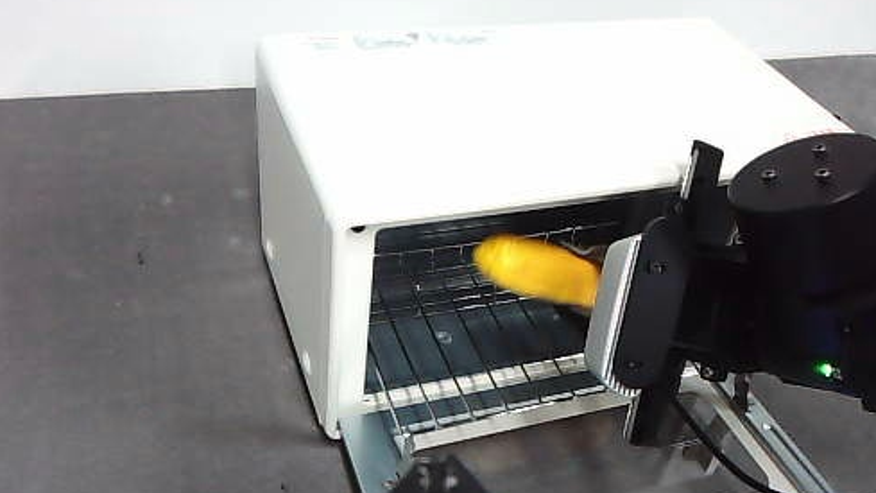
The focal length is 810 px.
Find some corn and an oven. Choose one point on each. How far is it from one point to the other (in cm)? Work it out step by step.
Corn: at (536, 268), depth ≈ 44.7 cm
Oven: at (443, 122), depth ≈ 47.8 cm
Offset in the image plane ≈ 10.1 cm
Depth offset = 47.8 - 44.7 = 3.1 cm
Straight-line distance = √(offset in the image plane² + depth offset²) = √(10.1² + 3.1²) = 10.6 cm
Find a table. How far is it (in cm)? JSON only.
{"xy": [67, 337], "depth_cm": 59.0}
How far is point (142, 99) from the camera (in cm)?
83.6
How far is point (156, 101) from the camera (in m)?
0.836
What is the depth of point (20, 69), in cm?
79.4
